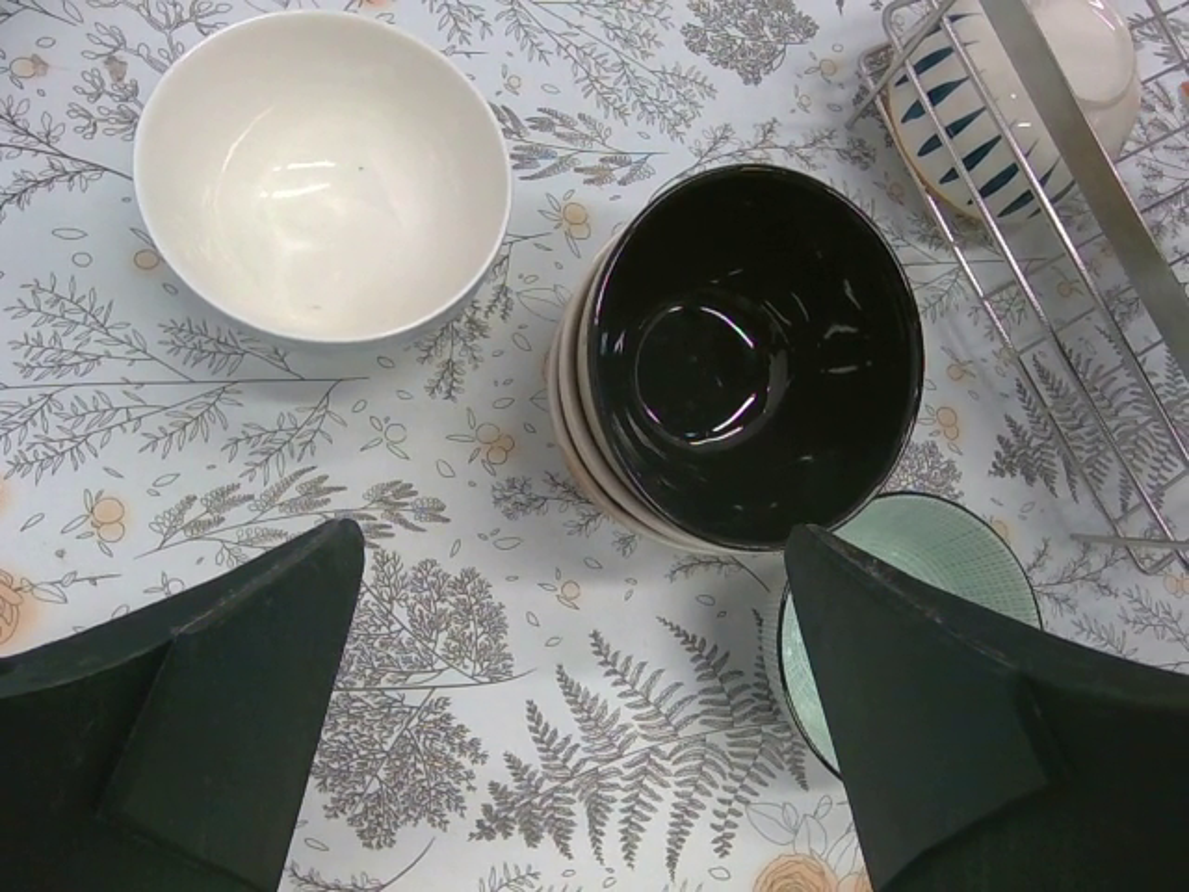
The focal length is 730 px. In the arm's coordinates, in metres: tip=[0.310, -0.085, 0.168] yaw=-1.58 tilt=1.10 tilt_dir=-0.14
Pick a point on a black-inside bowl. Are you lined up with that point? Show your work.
Black-inside bowl: at (757, 352)
Spot straight below the gripper: (483, 573)
Error right in the image ≈ 0.086 m
Error up in the image ≈ 0.075 m
Image right, in the arm's axes = (cos(yaw), sin(yaw)) = (cos(-1.58), sin(-1.58)) = (-0.009, -1.000)
Image up, in the arm's axes = (-sin(yaw), cos(yaw)) = (1.000, -0.009)
Move = error right × image right + error up × image up = 0.086 × (-0.009, -1.000) + 0.075 × (1.000, -0.009) = (0.074, -0.087) m
Goal = tip + move = (0.310, -0.085) + (0.074, -0.087) = (0.384, -0.172) m
Length of the move = √(0.074² + (-0.087)²) = 0.114 m
Lined up (within 0.02 m)? 0.114 ≥ 0.02, so no
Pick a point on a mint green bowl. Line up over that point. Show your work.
Mint green bowl: at (922, 534)
Spot straight below the gripper: (483, 573)
Error right in the image ≈ 0.168 m
Error up in the image ≈ 0.016 m
Image right, in the arm's axes = (cos(yaw), sin(yaw)) = (cos(-1.58), sin(-1.58)) = (-0.009, -1.000)
Image up, in the arm's axes = (-sin(yaw), cos(yaw)) = (1.000, -0.009)
Move = error right × image right + error up × image up = 0.168 × (-0.009, -1.000) + 0.016 × (1.000, -0.009) = (0.014, -0.168) m
Goal = tip + move = (0.310, -0.085) + (0.014, -0.168) = (0.324, -0.253) m
Length of the move = √(0.014² + (-0.168)²) = 0.169 m
Already lined up (within 0.02 m)? 0.169 ≥ 0.02, so no
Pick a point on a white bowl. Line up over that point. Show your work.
White bowl: at (324, 177)
Spot straight below the gripper: (483, 573)
Error right in the image ≈ -0.069 m
Error up in the image ≈ 0.147 m
Image right, in the arm's axes = (cos(yaw), sin(yaw)) = (cos(-1.58), sin(-1.58)) = (-0.009, -1.000)
Image up, in the arm's axes = (-sin(yaw), cos(yaw)) = (1.000, -0.009)
Move = error right × image right + error up × image up = -0.069 × (-0.009, -1.000) + 0.147 × (1.000, -0.009) = (0.148, 0.068) m
Goal = tip + move = (0.310, -0.085) + (0.148, 0.068) = (0.458, -0.017) m
Length of the move = √(0.148² + 0.068²) = 0.163 m
Already lined up (within 0.02 m)? 0.163 ≥ 0.02, so no
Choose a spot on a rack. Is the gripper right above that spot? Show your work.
Rack: at (1111, 391)
Spot straight below the gripper: (483, 573)
Error right in the image ≈ 0.323 m
Error up in the image ≈ 0.098 m
Image right, in the arm's axes = (cos(yaw), sin(yaw)) = (cos(-1.58), sin(-1.58)) = (-0.009, -1.000)
Image up, in the arm's axes = (-sin(yaw), cos(yaw)) = (1.000, -0.009)
Move = error right × image right + error up × image up = 0.323 × (-0.009, -1.000) + 0.098 × (1.000, -0.009) = (0.095, -0.324) m
Goal = tip + move = (0.310, -0.085) + (0.095, -0.324) = (0.405, -0.409) m
Length of the move = √(0.095² + (-0.324)²) = 0.338 m
Lined up (within 0.02 m)? 0.338 ≥ 0.02, so no
